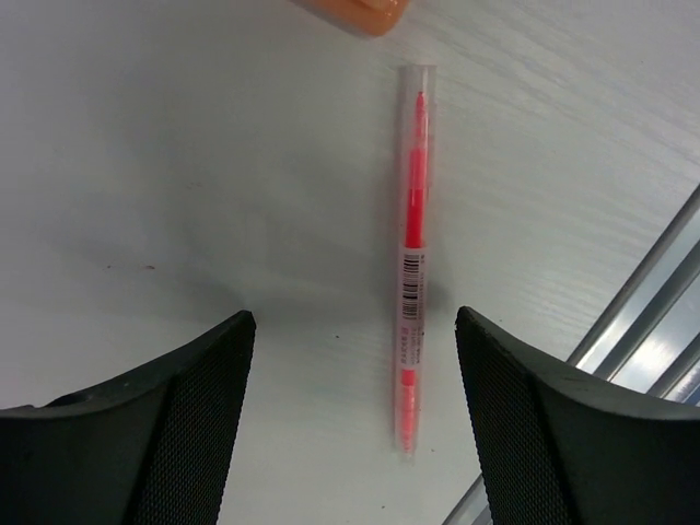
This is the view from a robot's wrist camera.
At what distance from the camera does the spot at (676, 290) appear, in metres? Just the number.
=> 0.16
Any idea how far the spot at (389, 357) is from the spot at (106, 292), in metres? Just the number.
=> 0.10
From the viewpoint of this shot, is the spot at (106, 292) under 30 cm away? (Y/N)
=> Y.
